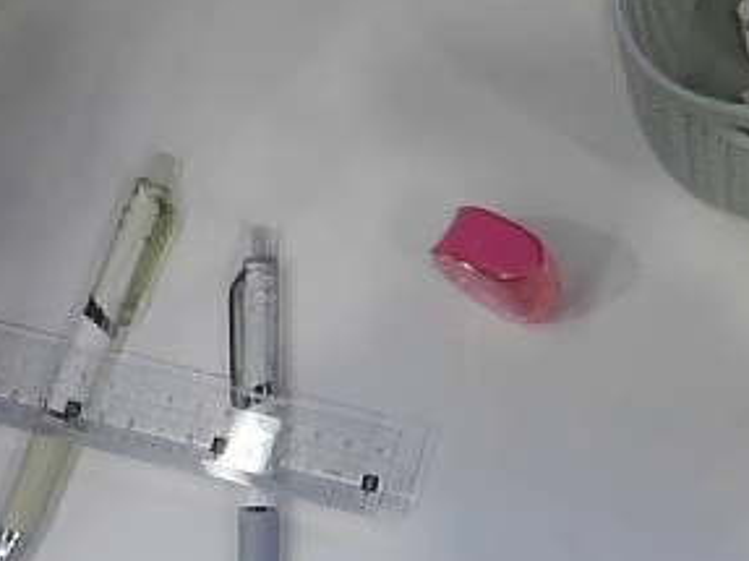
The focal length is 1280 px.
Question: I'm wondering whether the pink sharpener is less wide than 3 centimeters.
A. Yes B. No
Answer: B.

